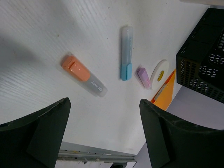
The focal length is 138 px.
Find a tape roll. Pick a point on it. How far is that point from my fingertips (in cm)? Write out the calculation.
Where the fingertips would meet: pixel (104, 100), depth: about 14.9 cm
Tape roll: pixel (159, 71), depth: about 45.2 cm
Ahead = object depth - fingertip depth = 45.2 - 14.9 = 30.3 cm
Right of the fingertips: about 17.0 cm
Down from the fingertips: about -6.1 cm
Total distance = sqrt(ahead^2 + right^2 + down^2) = sqrt(30.3^2 + 17.0^2 + (-6.1)^2) = 35.3 cm
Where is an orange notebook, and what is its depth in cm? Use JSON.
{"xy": [164, 93], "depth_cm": 61.6}
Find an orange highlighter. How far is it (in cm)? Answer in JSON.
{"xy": [82, 75], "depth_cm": 20.8}
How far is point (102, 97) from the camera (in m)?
0.30
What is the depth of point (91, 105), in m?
0.28
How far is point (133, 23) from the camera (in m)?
0.27
